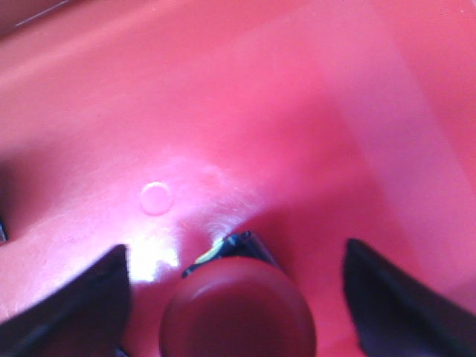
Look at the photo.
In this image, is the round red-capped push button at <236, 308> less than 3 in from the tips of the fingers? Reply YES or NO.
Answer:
YES
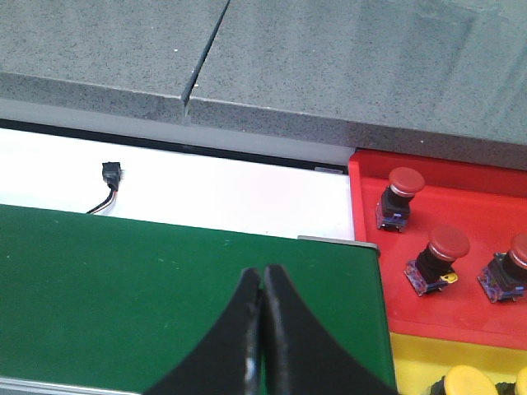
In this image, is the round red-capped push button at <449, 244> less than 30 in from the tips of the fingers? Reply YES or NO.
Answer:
YES
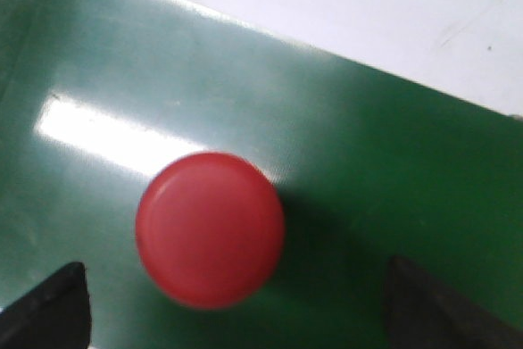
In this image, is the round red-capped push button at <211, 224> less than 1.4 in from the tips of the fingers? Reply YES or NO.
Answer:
YES
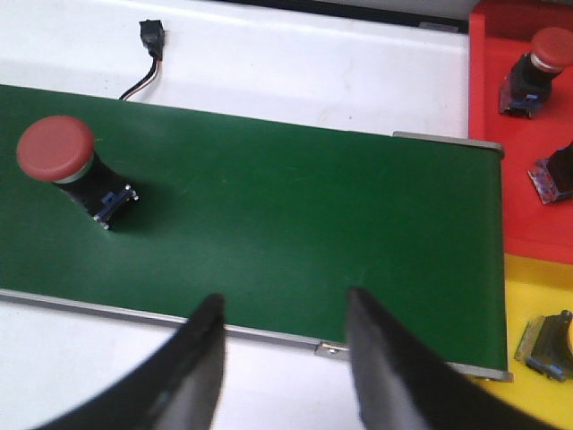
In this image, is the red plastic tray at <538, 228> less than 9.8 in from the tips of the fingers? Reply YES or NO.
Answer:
NO
